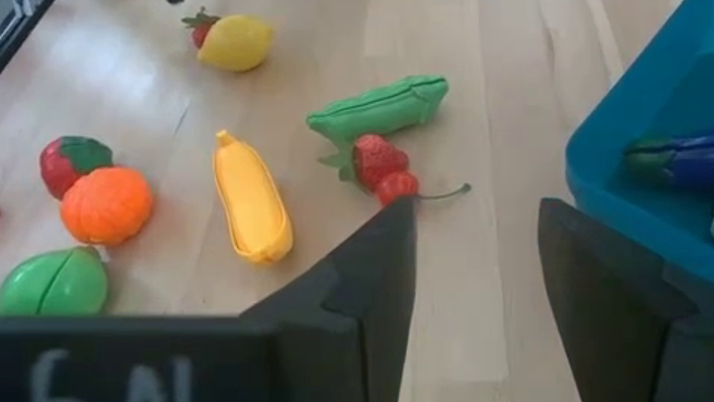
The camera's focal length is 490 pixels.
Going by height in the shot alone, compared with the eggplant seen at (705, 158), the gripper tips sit lower.
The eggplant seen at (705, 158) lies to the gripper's right.
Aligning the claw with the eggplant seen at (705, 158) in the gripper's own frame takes 5.2in to the right and 1.4in down.
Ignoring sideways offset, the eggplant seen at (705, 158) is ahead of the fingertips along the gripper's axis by 5.4in.
